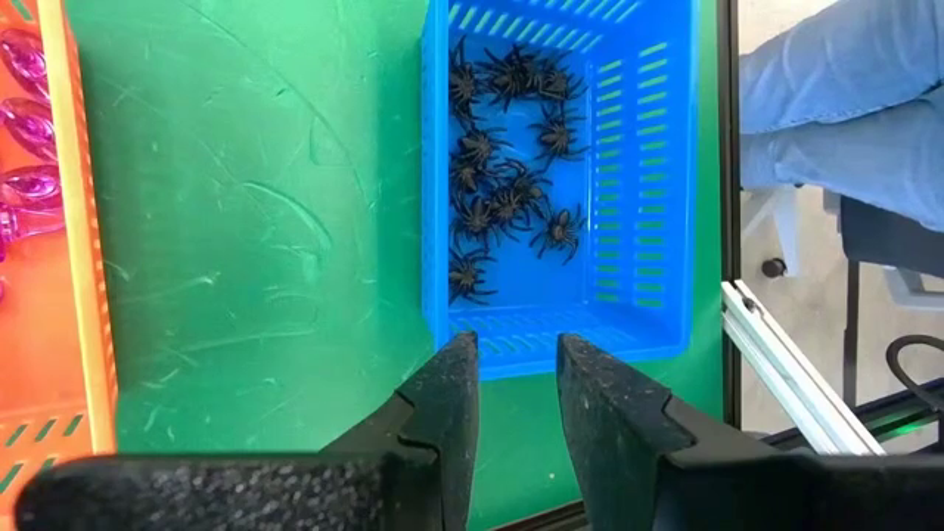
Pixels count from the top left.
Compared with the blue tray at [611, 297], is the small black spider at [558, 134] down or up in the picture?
Up.
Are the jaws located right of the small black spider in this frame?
Nope.
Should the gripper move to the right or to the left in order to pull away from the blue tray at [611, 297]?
Left.
